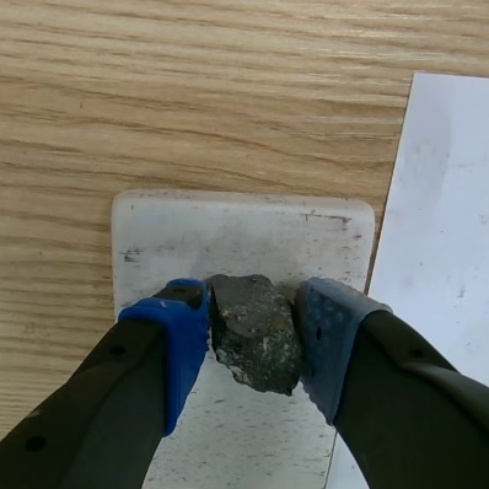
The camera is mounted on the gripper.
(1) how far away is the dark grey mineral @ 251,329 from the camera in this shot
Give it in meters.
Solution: 0.121 meters
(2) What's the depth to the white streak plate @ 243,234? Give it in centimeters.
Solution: 11.1 centimeters
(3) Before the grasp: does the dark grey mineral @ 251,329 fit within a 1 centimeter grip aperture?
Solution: No
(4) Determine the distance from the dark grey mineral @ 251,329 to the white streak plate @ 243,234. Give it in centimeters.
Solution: 2.5 centimeters
